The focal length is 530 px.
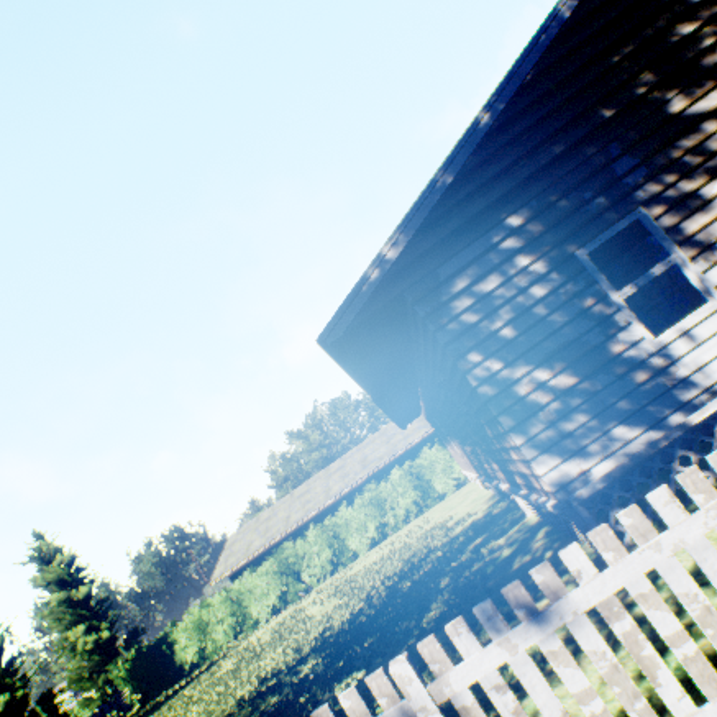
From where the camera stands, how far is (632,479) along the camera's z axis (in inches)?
258

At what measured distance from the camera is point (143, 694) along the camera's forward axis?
27.6 metres

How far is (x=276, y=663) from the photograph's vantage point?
13.6m

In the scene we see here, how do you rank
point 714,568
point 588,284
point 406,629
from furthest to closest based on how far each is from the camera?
point 406,629
point 588,284
point 714,568

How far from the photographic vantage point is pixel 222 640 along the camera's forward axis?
90.7 ft

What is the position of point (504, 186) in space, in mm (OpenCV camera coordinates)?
(1987, -2307, 7411)

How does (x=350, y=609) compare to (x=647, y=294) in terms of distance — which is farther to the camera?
(x=647, y=294)

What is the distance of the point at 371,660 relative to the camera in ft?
28.5

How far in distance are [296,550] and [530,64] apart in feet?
84.1

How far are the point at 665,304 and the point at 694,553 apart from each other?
52.4ft

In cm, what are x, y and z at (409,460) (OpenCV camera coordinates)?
(292, 592, 2972)

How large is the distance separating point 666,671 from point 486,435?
6.16 metres

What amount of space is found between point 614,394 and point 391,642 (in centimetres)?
578

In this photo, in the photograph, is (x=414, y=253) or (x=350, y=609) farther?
(x=350, y=609)

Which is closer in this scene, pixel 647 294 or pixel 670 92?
pixel 670 92

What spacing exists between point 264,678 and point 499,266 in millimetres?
11495

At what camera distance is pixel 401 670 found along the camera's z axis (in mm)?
2772

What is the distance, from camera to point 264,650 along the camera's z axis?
17.4 m

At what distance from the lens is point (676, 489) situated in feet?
23.3

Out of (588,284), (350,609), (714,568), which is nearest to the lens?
(714,568)

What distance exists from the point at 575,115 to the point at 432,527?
1523cm

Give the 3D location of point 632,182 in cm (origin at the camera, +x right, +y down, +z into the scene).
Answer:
(360, -227, 718)

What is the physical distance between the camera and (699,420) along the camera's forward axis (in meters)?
6.56
